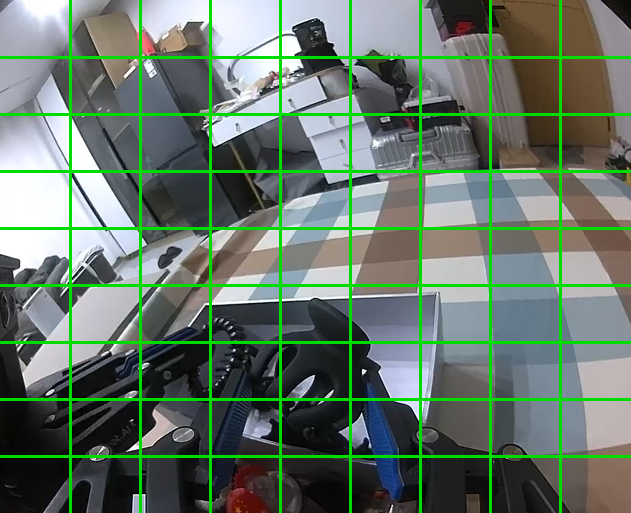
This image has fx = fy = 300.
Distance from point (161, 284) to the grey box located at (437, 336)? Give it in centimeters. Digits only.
37.6

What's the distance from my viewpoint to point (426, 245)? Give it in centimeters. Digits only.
30.0

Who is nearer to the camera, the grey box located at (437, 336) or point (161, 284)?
grey box located at (437, 336)

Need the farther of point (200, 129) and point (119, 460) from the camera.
point (200, 129)

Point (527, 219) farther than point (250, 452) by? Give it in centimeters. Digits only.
14.1

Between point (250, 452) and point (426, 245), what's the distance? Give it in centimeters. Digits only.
25.6

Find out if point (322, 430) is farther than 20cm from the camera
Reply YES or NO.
NO

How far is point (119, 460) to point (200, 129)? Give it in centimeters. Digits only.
205.0

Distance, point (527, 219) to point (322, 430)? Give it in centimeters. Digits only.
31.4

